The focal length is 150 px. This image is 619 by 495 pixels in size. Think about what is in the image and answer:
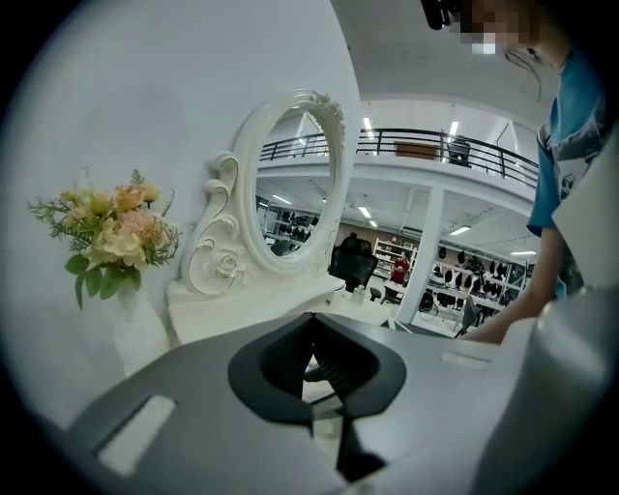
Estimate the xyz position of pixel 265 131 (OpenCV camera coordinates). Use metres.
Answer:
(-0.110, -0.272, 0.290)

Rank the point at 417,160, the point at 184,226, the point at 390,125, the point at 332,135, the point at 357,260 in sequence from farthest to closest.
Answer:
the point at 390,125 → the point at 417,160 → the point at 357,260 → the point at 332,135 → the point at 184,226

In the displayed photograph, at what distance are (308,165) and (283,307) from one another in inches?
140.66

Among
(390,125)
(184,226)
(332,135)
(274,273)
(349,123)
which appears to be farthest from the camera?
(390,125)

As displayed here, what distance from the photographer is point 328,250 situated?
2.560 feet

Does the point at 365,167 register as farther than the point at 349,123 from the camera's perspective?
Yes

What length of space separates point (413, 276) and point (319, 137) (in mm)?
3739

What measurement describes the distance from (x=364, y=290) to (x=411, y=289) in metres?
2.005

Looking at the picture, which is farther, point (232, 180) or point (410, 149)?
point (410, 149)

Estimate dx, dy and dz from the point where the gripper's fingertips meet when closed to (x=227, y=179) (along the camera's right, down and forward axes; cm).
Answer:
(-18.2, -19.2, 15.6)

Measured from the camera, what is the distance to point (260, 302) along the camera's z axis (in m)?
0.369

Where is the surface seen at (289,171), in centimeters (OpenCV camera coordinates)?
(-57.2, -194.6, 357.6)

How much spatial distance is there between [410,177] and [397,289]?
2381 mm

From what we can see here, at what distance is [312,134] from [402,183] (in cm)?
261.8

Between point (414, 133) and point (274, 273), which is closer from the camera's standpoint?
point (274, 273)

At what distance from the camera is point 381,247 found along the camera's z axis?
5407 mm

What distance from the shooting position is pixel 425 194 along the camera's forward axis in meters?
2.390

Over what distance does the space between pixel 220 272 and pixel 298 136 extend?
4447 millimetres

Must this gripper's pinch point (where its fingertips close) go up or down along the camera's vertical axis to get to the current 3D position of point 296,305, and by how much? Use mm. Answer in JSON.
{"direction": "down", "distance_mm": 123}

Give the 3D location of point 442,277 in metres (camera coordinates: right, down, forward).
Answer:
(2.362, 0.585, 2.093)

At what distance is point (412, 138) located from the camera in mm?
2204

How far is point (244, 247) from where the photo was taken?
1.144ft

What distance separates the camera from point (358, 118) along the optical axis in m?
0.797

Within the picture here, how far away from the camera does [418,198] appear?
2.727 metres

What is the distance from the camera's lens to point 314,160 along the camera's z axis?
313.3 centimetres

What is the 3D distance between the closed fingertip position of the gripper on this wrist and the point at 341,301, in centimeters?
66.8

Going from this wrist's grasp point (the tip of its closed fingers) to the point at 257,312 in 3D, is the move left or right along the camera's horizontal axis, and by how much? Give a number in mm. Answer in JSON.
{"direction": "left", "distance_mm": 136}
